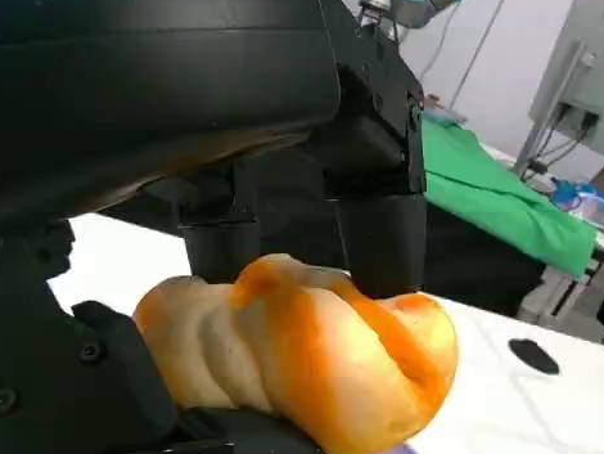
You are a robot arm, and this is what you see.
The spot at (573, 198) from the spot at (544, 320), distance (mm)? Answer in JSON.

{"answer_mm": 390}

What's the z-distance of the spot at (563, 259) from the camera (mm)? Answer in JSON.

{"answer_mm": 735}

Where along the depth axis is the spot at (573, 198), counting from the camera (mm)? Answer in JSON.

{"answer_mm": 1048}

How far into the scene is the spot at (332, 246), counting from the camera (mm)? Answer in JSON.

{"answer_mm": 716}

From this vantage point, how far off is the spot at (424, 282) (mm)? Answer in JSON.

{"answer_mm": 760}

